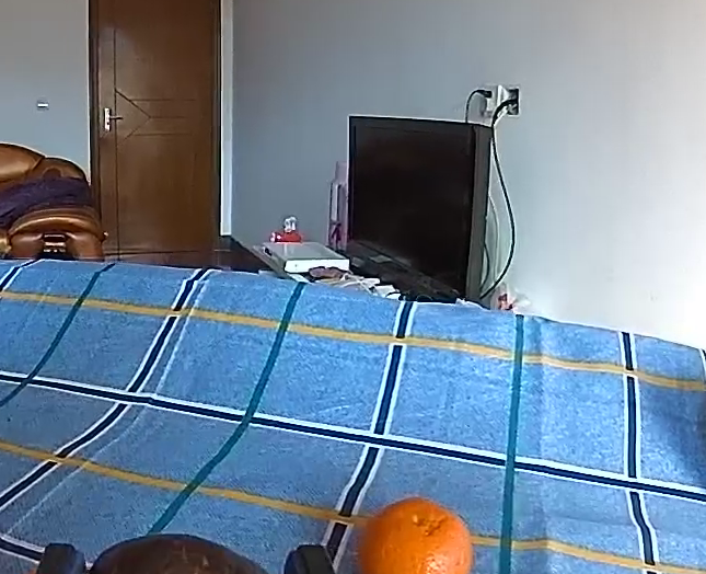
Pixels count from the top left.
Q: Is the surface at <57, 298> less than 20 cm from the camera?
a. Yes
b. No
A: b
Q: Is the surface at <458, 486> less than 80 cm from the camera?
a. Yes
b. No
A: a
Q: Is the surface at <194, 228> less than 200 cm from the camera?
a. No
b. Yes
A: a
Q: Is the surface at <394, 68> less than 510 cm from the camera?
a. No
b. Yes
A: b
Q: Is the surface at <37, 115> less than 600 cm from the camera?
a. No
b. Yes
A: b
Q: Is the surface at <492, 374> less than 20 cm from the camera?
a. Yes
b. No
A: b
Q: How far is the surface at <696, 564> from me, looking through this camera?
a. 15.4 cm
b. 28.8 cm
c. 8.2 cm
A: b
